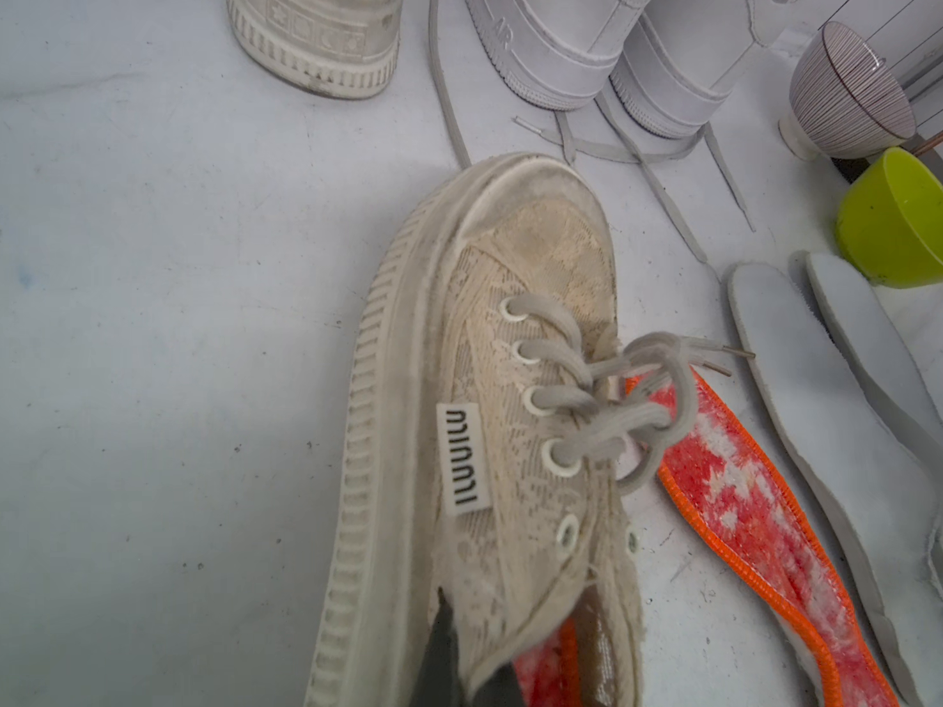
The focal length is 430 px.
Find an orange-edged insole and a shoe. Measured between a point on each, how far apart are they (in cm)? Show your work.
Orange-edged insole: at (722, 481), depth ≈ 21.9 cm
Shoe: at (325, 43), depth ≈ 18.8 cm
Offset across the image ≈ 26.7 cm
Depth offset = 21.9 - 18.8 = 3.1 cm
Straight-line distance = √(offset across the image² + depth offset²) = √(26.7² + 3.1²) = 26.9 cm
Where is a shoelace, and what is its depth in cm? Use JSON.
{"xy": [662, 355], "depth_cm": 11.4}
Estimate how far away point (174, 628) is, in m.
0.128
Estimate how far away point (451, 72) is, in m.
0.245
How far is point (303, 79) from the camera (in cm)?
19.7
